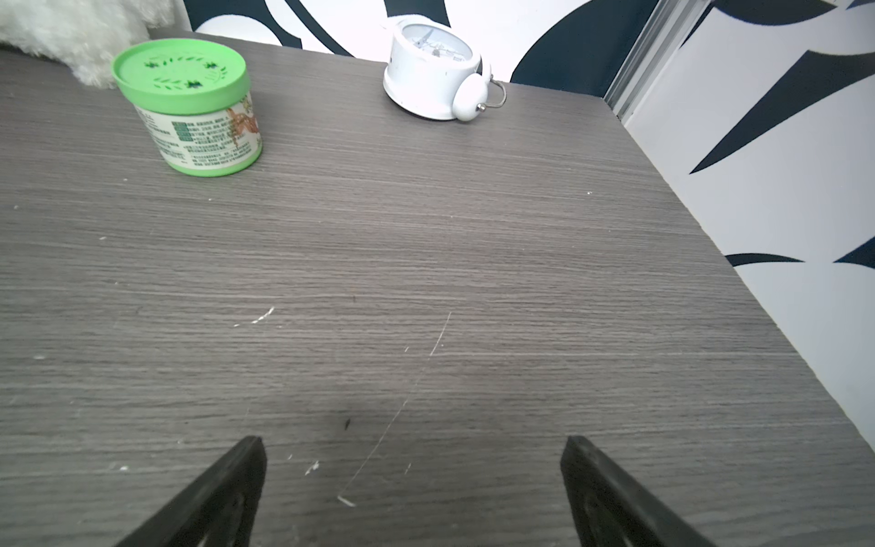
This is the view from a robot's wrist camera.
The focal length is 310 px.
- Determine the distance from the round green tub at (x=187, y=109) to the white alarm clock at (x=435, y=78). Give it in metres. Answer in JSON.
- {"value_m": 0.195}
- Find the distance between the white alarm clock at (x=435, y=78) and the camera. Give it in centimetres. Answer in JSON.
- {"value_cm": 27.7}
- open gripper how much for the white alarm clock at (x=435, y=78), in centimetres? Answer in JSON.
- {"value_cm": 10.3}
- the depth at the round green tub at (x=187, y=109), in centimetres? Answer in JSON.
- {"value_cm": 17.2}
